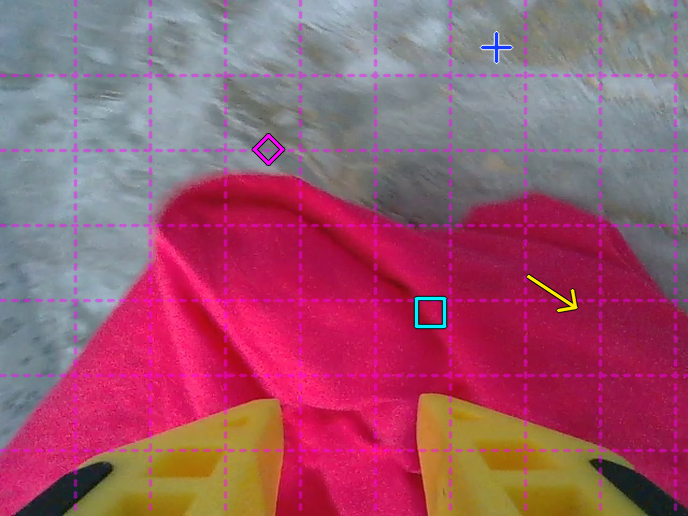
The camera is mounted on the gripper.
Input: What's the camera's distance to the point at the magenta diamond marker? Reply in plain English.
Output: Looks like 10.1 inches.
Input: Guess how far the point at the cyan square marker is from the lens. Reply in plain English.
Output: The camera is 6.4 inches from the point at the cyan square marker.
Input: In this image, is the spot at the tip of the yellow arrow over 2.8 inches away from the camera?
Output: yes
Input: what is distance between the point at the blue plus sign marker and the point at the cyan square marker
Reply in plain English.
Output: Somewhere around 4.4 inches.
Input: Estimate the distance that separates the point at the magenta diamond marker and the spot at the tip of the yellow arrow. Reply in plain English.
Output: Roughly 7.4 inches.
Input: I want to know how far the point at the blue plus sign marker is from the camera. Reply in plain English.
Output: Somewhere near 6.7 inches.
